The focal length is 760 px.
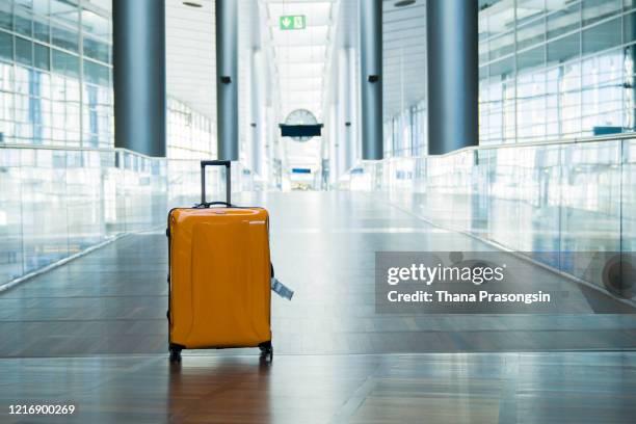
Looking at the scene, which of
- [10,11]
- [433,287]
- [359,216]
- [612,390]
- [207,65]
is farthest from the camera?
[207,65]

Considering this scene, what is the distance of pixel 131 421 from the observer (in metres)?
3.13

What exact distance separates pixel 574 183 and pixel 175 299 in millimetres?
4568

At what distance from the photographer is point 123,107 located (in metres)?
15.0

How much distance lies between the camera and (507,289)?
660 centimetres

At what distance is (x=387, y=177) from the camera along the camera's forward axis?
80.7 ft

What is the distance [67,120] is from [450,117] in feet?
55.9

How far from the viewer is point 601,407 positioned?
3281mm

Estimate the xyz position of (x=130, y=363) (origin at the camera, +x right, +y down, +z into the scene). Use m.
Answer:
(-1.02, 0.82, 4.13)

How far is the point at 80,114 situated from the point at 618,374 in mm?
24478

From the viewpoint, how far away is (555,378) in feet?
12.3

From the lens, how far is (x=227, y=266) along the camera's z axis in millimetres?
4047

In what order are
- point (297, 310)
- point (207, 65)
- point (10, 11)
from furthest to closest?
1. point (207, 65)
2. point (10, 11)
3. point (297, 310)

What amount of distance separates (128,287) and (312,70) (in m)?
52.3

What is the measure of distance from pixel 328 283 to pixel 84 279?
2460 millimetres

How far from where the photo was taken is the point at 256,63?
146 ft

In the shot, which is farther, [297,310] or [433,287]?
[433,287]

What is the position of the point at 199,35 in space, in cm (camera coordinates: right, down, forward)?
(-616, -912, 3931)

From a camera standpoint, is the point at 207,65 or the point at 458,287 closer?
the point at 458,287

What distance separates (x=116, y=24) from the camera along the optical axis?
14.7 metres

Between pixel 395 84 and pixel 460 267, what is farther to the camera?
pixel 395 84

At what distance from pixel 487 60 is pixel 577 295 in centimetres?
2796

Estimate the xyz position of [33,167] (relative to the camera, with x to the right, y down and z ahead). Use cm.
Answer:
(-294, -46, 787)
